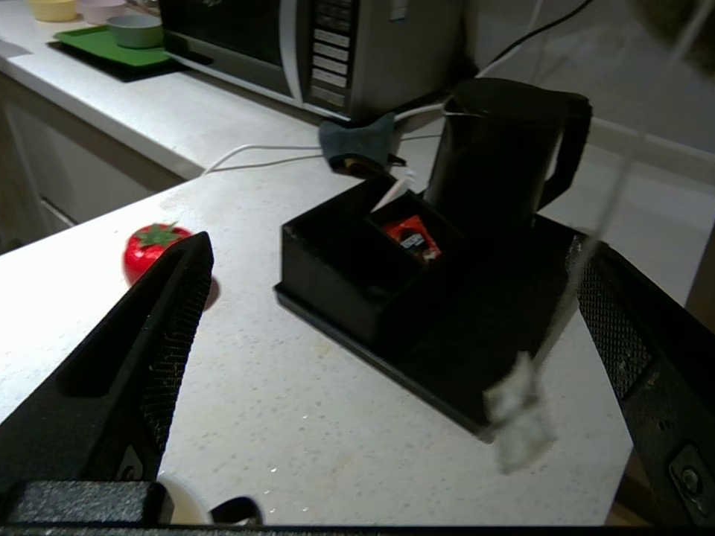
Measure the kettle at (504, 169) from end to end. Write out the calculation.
True size: about 15.5 cm
Edge pixels: (490, 231), (524, 83)
Size in the image = sqrt((524 - 490)^2 + (231 - 83)^2) = 152 px
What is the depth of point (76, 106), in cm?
84.8
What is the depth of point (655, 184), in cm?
77.2
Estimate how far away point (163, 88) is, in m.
0.889
